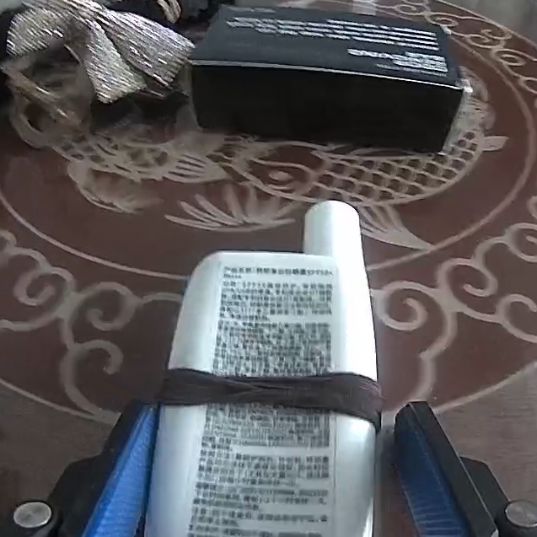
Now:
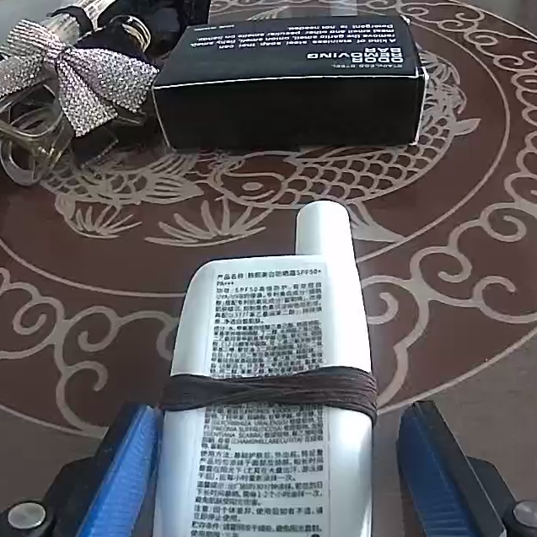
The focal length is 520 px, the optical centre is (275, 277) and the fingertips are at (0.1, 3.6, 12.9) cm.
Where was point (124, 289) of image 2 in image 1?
[141, 267]
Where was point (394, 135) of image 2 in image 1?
[425, 142]
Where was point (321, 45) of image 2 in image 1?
[363, 42]
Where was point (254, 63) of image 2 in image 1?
[295, 51]
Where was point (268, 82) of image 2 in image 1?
[311, 72]
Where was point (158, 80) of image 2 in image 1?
[194, 55]
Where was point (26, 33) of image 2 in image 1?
out of view
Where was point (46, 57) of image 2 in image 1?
[77, 16]
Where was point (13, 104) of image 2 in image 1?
[35, 61]
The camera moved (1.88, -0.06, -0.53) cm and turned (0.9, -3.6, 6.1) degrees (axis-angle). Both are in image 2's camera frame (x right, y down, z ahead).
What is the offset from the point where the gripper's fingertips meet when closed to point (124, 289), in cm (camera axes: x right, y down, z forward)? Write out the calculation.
In image 1: (141, 267)
Lens distortion: small
Corrected for the turn = (141, 267) rotated by (-0.9, 3.6, -6.1) degrees = (175, 288)
Parallax in x = 175 − 124 = 51 px
Pixels from centre = 175 − 275 = -100 px
Depth = (focal length × move right − pixels from centre × move ahead) ÷ parallax = (520 × 1.88 − (-100) × (-0.53)) ÷ 51 = (977.6 − 53) ÷ 51 = 924.6 ÷ 51 = 18.1 cm
Right of the camera = (x − centre x) × depth ÷ focal length = (124 − 275) × 18.1 ÷ 520 = -5.3 cm
Down from the camera = (y − centre y) × depth ÷ focal length = (289 − 277) × 18.1 ÷ 520 = 0.4 cm
Offset = (right, down, depth) − fingertips = (-5.3, 0.4, 18.1) − (0.1, 3.6, 12.9) = (-5.4, -3.2, 5.2) cm
Would closing now pinch that exact spot? no
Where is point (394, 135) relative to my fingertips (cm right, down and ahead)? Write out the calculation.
In image 1: (425, 142)
Lens distortion: large, but it mostly cancels out here
Corrected for the turn = (425, 142) rotated by (-0.9, 3.6, -6.1) degrees = (445, 131)
Parallax in x = 445 − 394 = 51 px
Pixels from centre = 445 − 275 = 170 px
Depth = (focal length × move right − pixels from centre × move ahead) ÷ parallax = (520 × 1.88 − 170 × (-0.53)) ÷ 51 = (977.6 − (-90.1)) ÷ 51 = 1067.7 ÷ 51 = 20.9 cm
Right of the camera ≈ 5.1 cm
Down from the camera ≈ -6.0 cm
Offset = (right, down, depth) − fingertips = (5.1, -6.0, 20.9) − (0.1, 3.6, 12.9) = (5.0, -9.6, 8.0) cm
Would closing now pinch that exact spot? no
